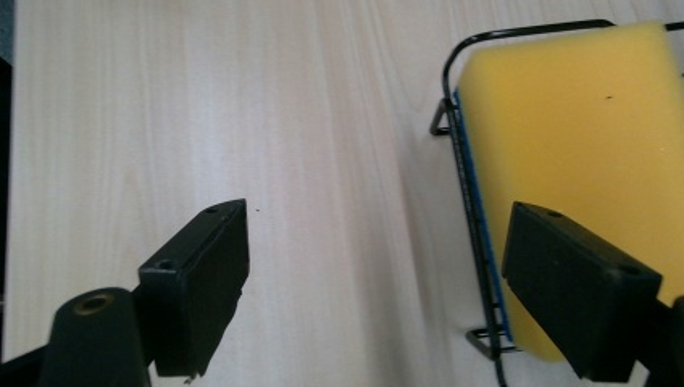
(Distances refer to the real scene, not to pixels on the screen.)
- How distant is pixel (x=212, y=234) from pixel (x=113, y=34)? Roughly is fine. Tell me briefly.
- It's about 22 cm.
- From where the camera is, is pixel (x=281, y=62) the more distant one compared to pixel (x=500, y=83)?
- yes
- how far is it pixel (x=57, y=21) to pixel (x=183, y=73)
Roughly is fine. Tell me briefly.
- About 9 cm.
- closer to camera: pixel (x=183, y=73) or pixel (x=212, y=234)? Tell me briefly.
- Pixel (x=212, y=234) is closest.
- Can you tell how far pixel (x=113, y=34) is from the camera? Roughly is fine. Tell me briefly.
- It's about 22 cm away.
